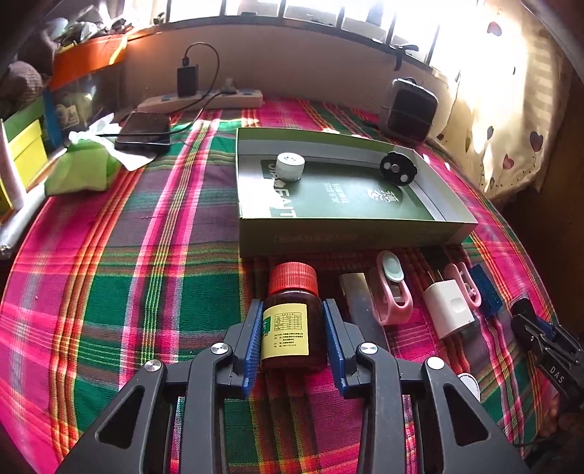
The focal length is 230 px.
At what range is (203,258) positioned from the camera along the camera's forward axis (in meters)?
0.145

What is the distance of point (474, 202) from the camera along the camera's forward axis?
0.298 meters

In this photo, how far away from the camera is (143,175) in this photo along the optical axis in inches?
7.66

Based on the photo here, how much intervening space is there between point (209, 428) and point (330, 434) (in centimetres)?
8.1

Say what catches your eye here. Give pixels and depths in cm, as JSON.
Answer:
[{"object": "white round cap", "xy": [290, 166], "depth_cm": 20.1}, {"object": "black disc", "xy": [398, 168], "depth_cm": 23.7}, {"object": "brown bottle", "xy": [292, 317], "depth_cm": 9.6}, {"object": "phone", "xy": [144, 132], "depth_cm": 22.0}, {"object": "green box", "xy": [350, 226], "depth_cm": 14.2}]

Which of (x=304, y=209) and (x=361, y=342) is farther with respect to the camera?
(x=304, y=209)

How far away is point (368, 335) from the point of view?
11.9cm

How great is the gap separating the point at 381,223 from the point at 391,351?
0.086 metres

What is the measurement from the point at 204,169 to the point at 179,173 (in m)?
0.028

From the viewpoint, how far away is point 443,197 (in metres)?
0.227

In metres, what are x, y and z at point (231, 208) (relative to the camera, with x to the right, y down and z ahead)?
(-0.049, -0.032, 0.179)

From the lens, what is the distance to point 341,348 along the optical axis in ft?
0.253

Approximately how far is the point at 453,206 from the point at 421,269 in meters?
0.113

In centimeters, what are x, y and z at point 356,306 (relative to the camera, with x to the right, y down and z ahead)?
(4.0, 3.6, 13.0)

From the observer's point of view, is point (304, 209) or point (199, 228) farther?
point (304, 209)

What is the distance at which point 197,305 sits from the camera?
12.4 cm

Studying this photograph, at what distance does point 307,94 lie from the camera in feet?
1.551

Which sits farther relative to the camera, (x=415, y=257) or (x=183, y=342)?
(x=415, y=257)
